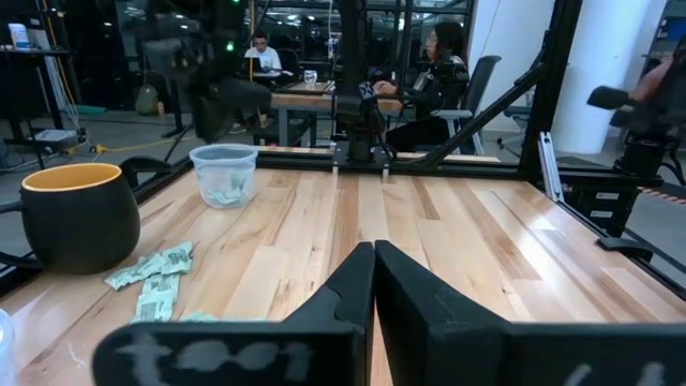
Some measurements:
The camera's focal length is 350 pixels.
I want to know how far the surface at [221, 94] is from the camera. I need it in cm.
About 43.9 cm.

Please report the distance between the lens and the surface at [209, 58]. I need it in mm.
About 433 mm.

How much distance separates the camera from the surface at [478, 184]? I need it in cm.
About 73.7 cm.

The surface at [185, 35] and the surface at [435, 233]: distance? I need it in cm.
About 42.6 cm.

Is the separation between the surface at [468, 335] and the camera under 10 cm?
Yep.

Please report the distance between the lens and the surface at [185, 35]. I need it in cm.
About 41.2 cm.

